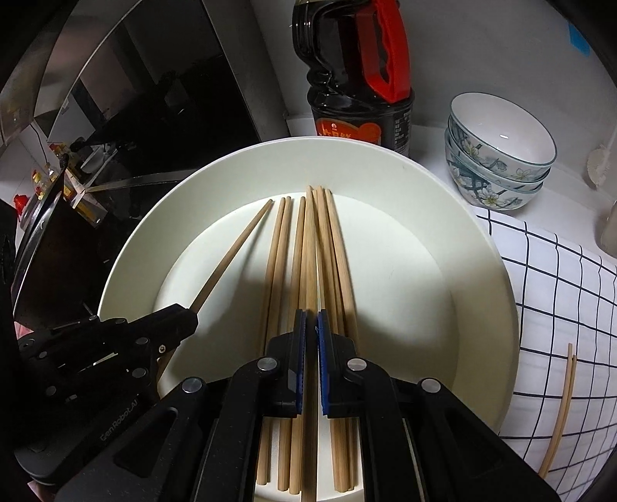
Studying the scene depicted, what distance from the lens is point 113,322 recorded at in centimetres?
10.8

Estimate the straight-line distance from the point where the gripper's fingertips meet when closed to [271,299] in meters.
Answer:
0.052

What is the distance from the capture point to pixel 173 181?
0.344 metres

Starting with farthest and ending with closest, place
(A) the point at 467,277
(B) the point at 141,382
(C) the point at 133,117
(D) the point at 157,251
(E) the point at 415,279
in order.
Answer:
(C) the point at 133,117
(D) the point at 157,251
(E) the point at 415,279
(A) the point at 467,277
(B) the point at 141,382

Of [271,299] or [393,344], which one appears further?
[271,299]

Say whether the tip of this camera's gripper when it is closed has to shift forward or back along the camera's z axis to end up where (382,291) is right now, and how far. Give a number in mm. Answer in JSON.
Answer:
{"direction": "forward", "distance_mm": 33}

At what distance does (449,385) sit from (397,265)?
0.095 metres

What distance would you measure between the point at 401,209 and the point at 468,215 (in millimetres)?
63

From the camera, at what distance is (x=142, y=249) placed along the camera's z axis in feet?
0.590

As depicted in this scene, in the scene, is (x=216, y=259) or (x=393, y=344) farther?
(x=216, y=259)

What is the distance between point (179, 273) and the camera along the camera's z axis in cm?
20.7

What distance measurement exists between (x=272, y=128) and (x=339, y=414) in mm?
304

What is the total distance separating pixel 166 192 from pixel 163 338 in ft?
1.036

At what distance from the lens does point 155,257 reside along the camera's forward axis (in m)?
0.195

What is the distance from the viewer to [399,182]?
0.156m

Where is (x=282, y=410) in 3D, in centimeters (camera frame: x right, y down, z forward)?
(-0.9, 4.8, 6.7)

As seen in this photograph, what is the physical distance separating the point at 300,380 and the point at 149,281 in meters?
0.192

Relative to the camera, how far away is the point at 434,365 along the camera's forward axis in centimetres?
13.0

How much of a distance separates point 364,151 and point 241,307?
0.152m

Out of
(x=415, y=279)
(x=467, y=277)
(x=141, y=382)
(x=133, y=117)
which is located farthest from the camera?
(x=133, y=117)

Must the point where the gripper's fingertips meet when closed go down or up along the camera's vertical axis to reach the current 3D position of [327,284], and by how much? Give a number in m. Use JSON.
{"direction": "up", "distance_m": 0.022}

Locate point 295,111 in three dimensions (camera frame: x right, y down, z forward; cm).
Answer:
(-1.9, -21.3, 28.3)

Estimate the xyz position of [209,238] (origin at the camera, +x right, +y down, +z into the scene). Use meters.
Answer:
(-0.099, -0.025, 0.220)

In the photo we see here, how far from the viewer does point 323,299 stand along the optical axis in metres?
0.162

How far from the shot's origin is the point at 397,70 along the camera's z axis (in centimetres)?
12.2

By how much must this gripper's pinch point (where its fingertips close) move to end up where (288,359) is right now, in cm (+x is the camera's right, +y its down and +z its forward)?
(-0.9, 0.0, -4.4)
